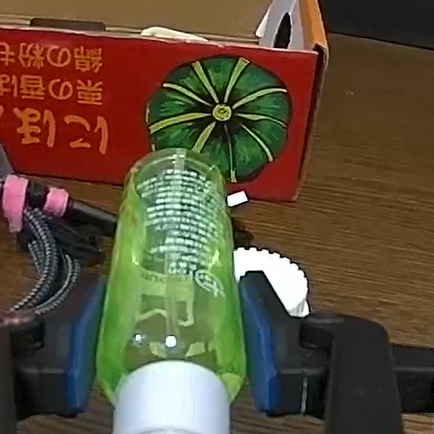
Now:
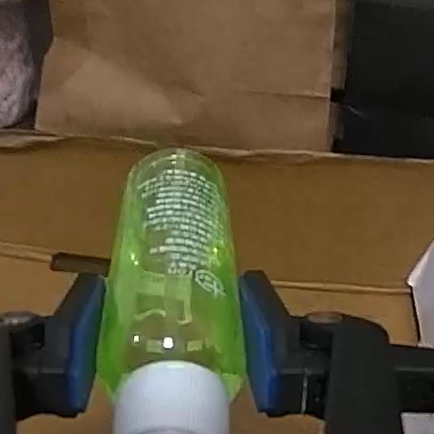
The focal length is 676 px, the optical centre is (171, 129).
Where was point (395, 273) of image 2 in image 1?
[246, 26]
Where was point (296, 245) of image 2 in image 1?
[183, 6]
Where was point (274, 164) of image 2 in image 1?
out of view
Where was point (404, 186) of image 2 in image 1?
out of view
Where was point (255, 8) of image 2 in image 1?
out of view
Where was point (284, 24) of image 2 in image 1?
out of view
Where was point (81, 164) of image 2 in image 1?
out of view
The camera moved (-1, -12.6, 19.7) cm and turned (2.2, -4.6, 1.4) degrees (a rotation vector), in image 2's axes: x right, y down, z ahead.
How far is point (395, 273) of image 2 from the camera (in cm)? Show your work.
In image 1: (246, 26)
Lens distortion: too large to triangulate
Depth ≈ 30.1 cm
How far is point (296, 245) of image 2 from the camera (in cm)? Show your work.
In image 1: (183, 6)
Lens distortion: small
With the camera's turn undone = (183, 6) rotated by (-2.2, 4.6, -1.4) degrees = (235, 31)
Parallax in y = 31 - 245 = -214 px
Pixels from centre = 31 - 129 = -98 px
Depth = (focal length * move down - pixels from centre * move ahead) / parallax = (676 * (-12.6) - (-98) * 19.7) / (-214) = (-8517.6 - (-1930.6)) / (-214) = -6587 / (-214) = 30.8 cm
